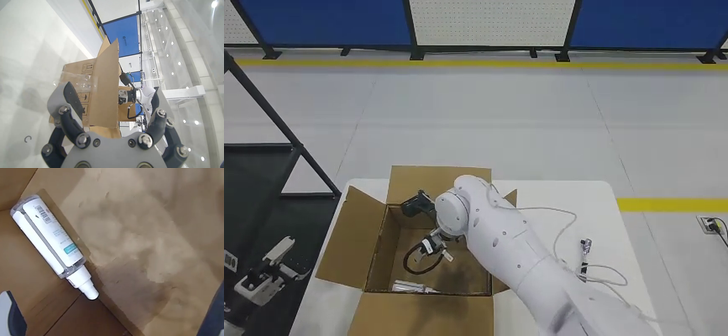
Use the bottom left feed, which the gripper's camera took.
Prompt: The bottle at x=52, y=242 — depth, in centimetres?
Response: The bottle at x=52, y=242 appears at a camera distance of 22.7 cm.

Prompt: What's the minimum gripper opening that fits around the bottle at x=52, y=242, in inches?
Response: Width-wise, the bottle at x=52, y=242 comes in at 1.5 in.

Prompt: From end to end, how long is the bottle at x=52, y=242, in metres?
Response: The actual length of the bottle at x=52, y=242 is close to 0.143 m.

